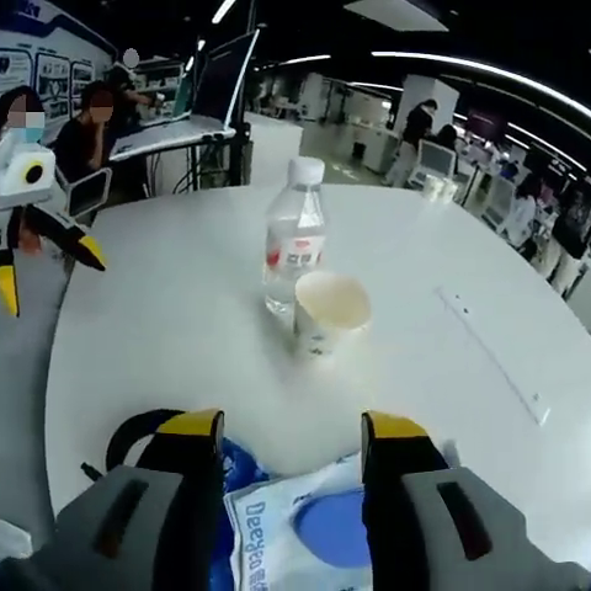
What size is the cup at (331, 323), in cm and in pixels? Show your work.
Actual span: about 7.8 cm
Opposite edges: (331, 272), (331, 355)
Apparent span = 355 - 272 = 83 px
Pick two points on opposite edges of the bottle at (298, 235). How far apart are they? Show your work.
Actual span: about 5.4 cm
Opposite edges: (267, 234), (324, 237)
Apparent span = sqrt((324 - 267)^2 + (237 - 234)^2) = 57 px
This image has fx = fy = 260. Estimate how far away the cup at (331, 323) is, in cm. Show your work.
Distance = focal length * actual span / apparent span = 260 * 7.8 / 83 = 24.4 cm
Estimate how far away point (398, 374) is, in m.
0.267
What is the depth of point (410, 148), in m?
2.686
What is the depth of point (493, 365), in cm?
28.7
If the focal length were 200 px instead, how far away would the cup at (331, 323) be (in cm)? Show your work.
Distance = focal length * actual span / apparent span = 200 * 7.8 / 83 = 18.8 cm
